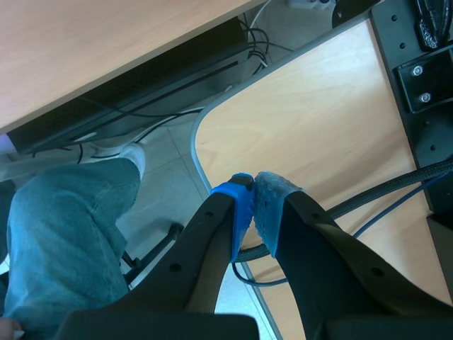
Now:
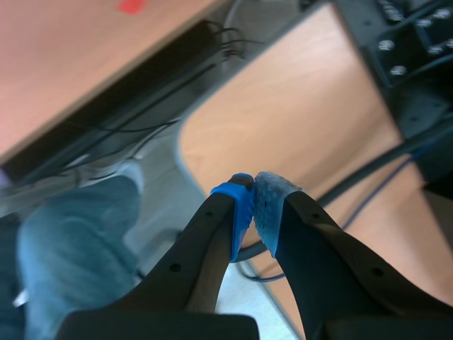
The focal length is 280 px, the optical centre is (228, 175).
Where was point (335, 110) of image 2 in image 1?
[355, 127]
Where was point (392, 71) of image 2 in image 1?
[419, 98]
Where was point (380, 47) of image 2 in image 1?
[410, 72]
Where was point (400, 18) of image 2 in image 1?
[436, 46]
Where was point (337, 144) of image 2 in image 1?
[352, 161]
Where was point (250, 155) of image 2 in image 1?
[264, 158]
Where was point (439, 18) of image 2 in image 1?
out of view
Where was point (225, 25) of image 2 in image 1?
[252, 25]
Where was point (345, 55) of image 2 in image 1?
[374, 74]
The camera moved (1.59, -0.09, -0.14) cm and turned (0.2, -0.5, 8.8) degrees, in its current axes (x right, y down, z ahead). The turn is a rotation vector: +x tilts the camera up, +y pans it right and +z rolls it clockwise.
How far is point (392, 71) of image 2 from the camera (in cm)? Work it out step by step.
Same point in image 1: (419, 98)
Lens distortion: small
With the camera's turn undone = (419, 98) rotated by (-0.2, 0.5, -8.8) degrees = (408, 70)
Parallax in x = 408 - 392 = 16 px
Pixels from centre = 408 - 228 = 180 px
Depth = (focal length * move right - pixels from centre * move ahead) / parallax = (280 * 1.59 - 180 * (-0.14)) / 16 = (445.2 - (-25.2)) / 16 = 470.4 / 16 = 29.4 cm
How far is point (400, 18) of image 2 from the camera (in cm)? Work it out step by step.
Same point in image 1: (436, 46)
Lens distortion: small
With the camera's turn undone = (436, 46) rotated by (-0.2, 0.5, -8.8) degrees = (417, 16)
Parallax in x = 417 - 400 = 17 px
Pixels from centre = 417 - 228 = 189 px
Depth = (focal length * move right - pixels from centre * move ahead) / parallax = (280 * 1.59 - 189 * (-0.14)) / 17 = (445.2 - (-26.46)) / 17 = 471.66 / 17 = 27.7 cm
